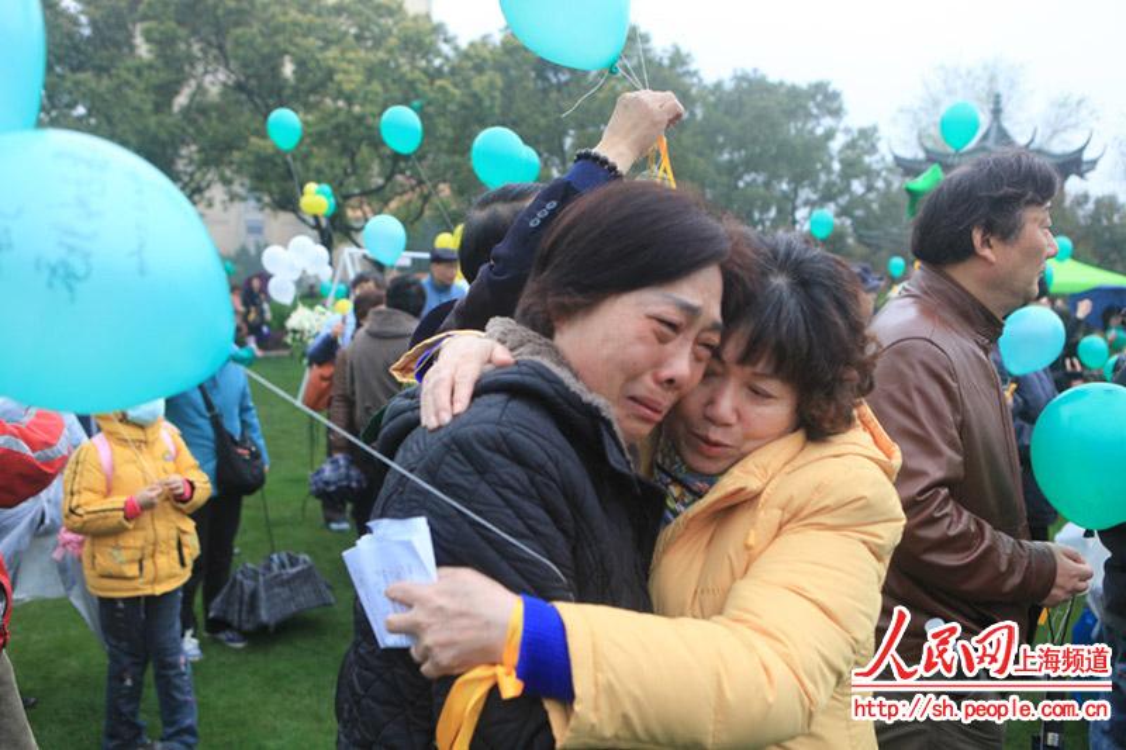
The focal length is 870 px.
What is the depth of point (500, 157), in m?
4.32
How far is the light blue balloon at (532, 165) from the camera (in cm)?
437.1
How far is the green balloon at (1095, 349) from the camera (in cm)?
774.4
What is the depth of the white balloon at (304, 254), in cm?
976.2
